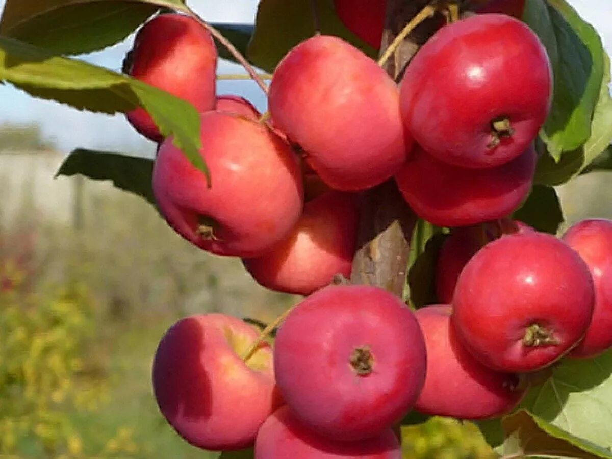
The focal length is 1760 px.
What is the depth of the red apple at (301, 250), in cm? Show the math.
Endpoints: (257, 281), (356, 196)
True size ~ 3.8 cm
Apparent size = sqrt((356 - 257)**2 + (281 - 196)**2) = 130 px
Depth = focal length * true size / apparent size = 1760 * 3.8 / 130 = 51.4 cm
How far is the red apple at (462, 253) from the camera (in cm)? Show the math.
Endpoints: (437, 300), (526, 224)
True size ~ 3.5 cm
Apparent size = sqrt((526 - 437)**2 + (300 - 224)**2) = 117 px
Depth = focal length * true size / apparent size = 1760 * 3.5 / 117 = 52.6 cm
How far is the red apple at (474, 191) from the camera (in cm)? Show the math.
Endpoints: (395, 178), (533, 177)
True size ~ 3.8 cm
Apparent size = sqrt((533 - 395)**2 + (178 - 177)**2) = 138 px
Depth = focal length * true size / apparent size = 1760 * 3.8 / 138 = 48.5 cm
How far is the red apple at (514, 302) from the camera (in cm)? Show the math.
Endpoints: (452, 302), (595, 302)
True size ~ 3.9 cm
Apparent size = 595 - 452 = 143 px
Depth = focal length * true size / apparent size = 1760 * 3.9 / 143 = 48.0 cm
